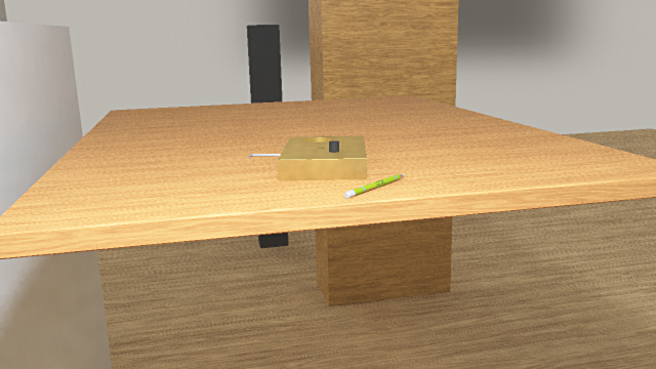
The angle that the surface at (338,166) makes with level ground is 90 degrees.
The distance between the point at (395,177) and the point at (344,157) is 8cm.
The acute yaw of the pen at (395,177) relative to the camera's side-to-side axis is 50 degrees.
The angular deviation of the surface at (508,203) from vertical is 0 degrees.
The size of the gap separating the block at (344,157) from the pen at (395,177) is 3cm.
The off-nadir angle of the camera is 76 degrees.
